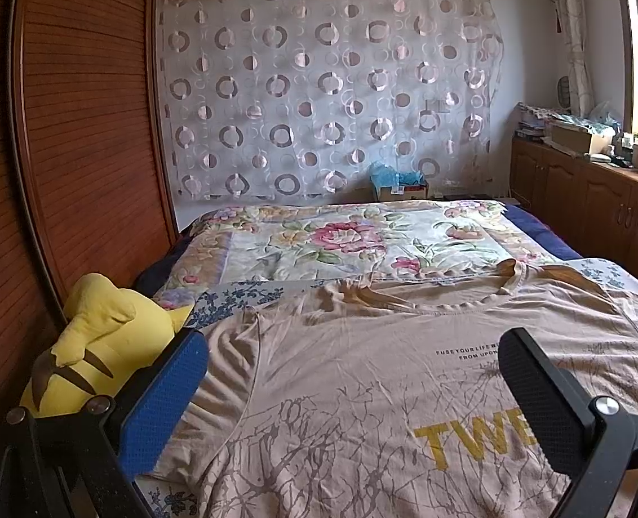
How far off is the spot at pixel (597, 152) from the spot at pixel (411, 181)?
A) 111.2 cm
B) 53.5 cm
A) 111.2 cm

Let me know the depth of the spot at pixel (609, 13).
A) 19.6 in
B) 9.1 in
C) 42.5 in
C) 42.5 in

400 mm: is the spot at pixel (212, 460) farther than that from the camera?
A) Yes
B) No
B) No

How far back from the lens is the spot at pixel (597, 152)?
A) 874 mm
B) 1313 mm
B) 1313 mm

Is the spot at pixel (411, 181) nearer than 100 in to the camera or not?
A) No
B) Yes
B) Yes

